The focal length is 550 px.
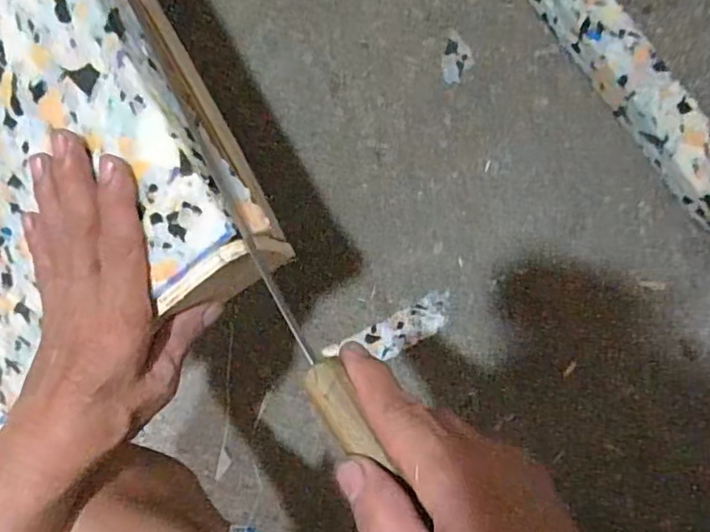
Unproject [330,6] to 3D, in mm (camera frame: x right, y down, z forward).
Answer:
(-25, -262, 558)

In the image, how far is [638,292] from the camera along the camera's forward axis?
52.0cm

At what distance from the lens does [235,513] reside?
0.58 m

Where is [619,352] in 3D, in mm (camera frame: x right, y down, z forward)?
(253, 83, 530)

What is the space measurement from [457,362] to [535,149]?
22.1 centimetres

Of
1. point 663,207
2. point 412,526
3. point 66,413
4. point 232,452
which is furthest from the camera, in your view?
point 232,452

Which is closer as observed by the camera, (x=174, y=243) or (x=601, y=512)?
(x=174, y=243)

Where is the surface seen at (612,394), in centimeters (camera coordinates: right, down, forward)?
(24.7, 12.3, 53.2)

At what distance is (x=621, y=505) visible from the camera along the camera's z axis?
0.53 metres

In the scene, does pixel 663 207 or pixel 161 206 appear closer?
pixel 161 206

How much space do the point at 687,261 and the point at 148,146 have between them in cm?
48.4

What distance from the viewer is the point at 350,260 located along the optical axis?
0.56 metres

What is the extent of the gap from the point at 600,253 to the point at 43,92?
47.2 centimetres

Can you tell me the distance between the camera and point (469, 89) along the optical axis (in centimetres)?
53.9

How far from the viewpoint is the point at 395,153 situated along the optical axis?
0.55 metres

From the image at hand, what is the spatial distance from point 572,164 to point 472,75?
128 mm

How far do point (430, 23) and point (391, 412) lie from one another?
0.44 metres

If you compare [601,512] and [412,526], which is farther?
[601,512]

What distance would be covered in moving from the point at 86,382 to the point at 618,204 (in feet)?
1.55

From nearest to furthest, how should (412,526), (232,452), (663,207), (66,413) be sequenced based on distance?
(412,526), (66,413), (663,207), (232,452)

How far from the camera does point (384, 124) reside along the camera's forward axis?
0.55m

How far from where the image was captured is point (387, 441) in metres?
0.21

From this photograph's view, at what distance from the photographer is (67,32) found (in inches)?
10.98
